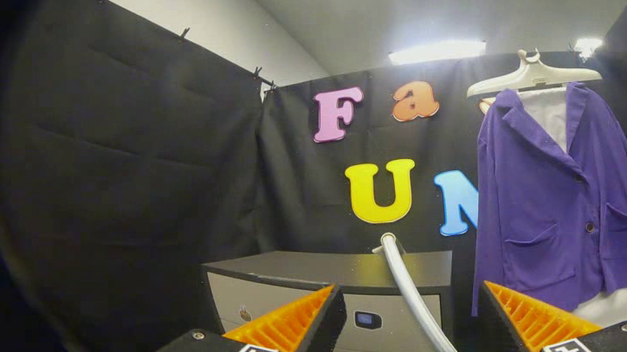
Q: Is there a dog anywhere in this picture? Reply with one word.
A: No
Q: Give the depth of point (379, 69) relative to the camera. I need it in metres. Use a full sentence.
A: The photo places point (379, 69) at a depth of 1.38 metres.
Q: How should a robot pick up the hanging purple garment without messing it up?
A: Lift it by its hanger and keep it upright so the jacket doesn't slip off or crease.
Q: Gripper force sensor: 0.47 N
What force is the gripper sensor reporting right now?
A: The gripper force sensor reports 0.47 N.
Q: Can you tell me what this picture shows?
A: A gripper with orange ridged fingers faces a black-curtained space with colorful letters, a purple jacket on a hanger, and a dark-topped cabinet with a pale tube-like object in front of it.
Q: Which has the larger depth value, point (400, 12) or the point at (367, 320)? Use a full sentence.
A: Given point (400, 12) and the point at (367, 320), the farther one from the lens is point (400, 12).
